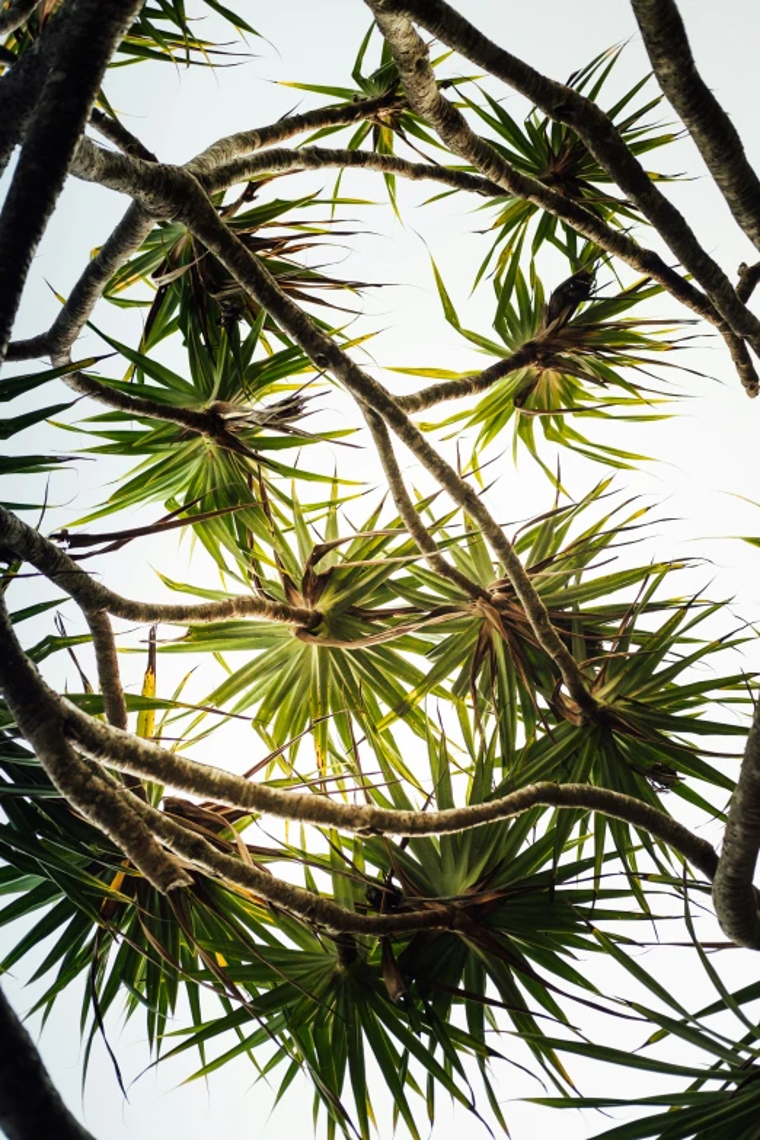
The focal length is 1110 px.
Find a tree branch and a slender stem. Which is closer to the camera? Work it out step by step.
Tree branch: at (366, 816), depth ≈ 277.0 cm
Slender stem: at (342, 162), depth ≈ 402.1 cm
Compare the depths: 277.0 < 402.1
Closer to the camera: tree branch
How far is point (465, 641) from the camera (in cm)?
425.3
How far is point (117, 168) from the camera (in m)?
2.96
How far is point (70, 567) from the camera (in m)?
2.90
